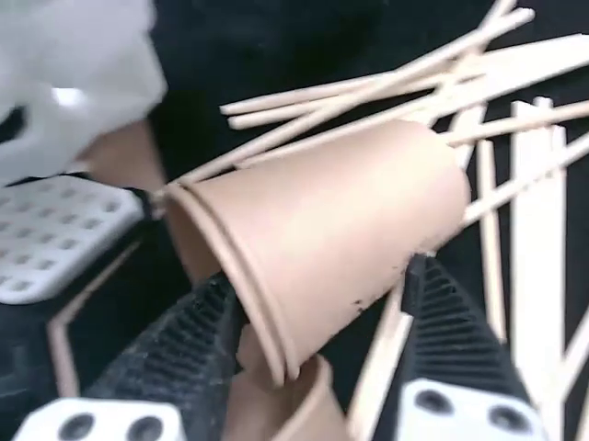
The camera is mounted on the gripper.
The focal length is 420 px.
### I want to know how far the point at 190,30 is from the camera.
20.3 centimetres or so.

### depth of the paper cup @ 321,240
12.4 centimetres or so.

### Need the farther of the point at 110,96 and the point at 185,345 from the camera.
I'd go with the point at 110,96.

### I want to know how far the point at 479,351 is from the camera.
Somewhere near 9.0 centimetres.

### i need the depth for the point at 132,235
The camera is 18.4 centimetres from the point at 132,235.

### Estimate the distance from the camera to the point at 63,378.
Maybe 16.8 centimetres.

### Is the separation between the point at 266,216 and the camera under 6 centimetres? (Y/N)
N

